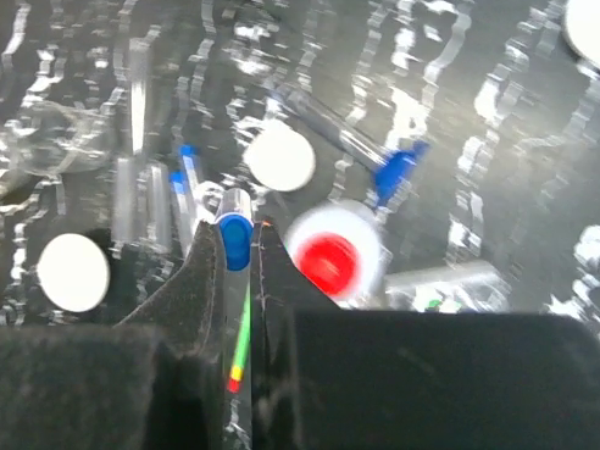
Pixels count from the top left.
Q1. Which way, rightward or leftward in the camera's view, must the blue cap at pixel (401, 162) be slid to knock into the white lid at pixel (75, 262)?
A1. leftward

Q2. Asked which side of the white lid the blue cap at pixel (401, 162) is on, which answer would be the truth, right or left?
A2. right

